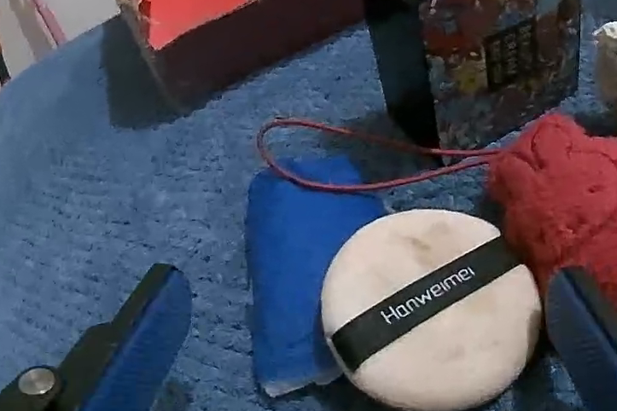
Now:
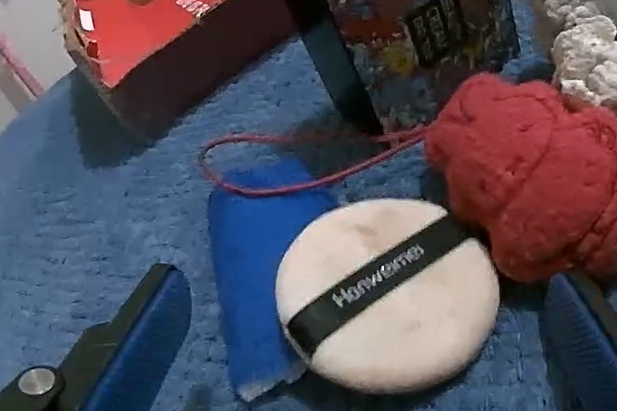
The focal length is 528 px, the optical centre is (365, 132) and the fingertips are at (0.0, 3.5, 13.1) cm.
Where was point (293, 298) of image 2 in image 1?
[340, 308]
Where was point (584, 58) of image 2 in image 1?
out of view
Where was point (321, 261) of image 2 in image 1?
[371, 271]
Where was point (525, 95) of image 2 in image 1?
[599, 153]
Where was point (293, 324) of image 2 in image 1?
[339, 335]
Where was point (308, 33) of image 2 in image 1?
[375, 33]
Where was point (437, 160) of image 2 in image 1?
[498, 193]
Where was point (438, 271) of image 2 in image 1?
[486, 297]
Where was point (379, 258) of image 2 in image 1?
[430, 276]
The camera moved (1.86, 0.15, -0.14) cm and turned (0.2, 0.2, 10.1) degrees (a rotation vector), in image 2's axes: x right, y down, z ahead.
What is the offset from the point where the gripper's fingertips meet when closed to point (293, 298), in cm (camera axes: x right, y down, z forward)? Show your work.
Match in image 1: (340, 308)
Lens distortion: small
With the camera's turn undone = (340, 308) rotated by (-0.2, -0.2, -10.1) degrees = (370, 312)
Parallax in x = 370 - 293 = 77 px
Pixels from centre = 370 - 365 = 5 px
Depth = (focal length × move right - pixels from centre × move ahead) / parallax = (528 × 1.86 - 5 × (-0.14)) / 77 = (982.08 - (-0.7)) / 77 = 982.78 / 77 = 12.8 cm
Right of the camera ≈ -1.8 cm
Down from the camera ≈ 4.2 cm
Offset = (right, down, depth) - fingertips = (-1.8, 4.2, 12.8) - (0.0, 3.5, 13.1) = (-1.8, 0.7, -0.3) cm
Would closing now pinch that exact spot? yes
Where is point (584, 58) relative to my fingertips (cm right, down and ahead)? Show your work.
Match in image 1: out of view, so can't triangulate
Depth ≈ 12.7 cm
Right of the camera ≈ 5.7 cm
Down from the camera ≈ -1.9 cm
Offset = (right, down, depth) - fingertips = (5.7, -1.9, 12.7) - (0.0, 3.5, 13.1) = (5.7, -5.4, -0.4) cm
Would closing now pinch that exact spot? no
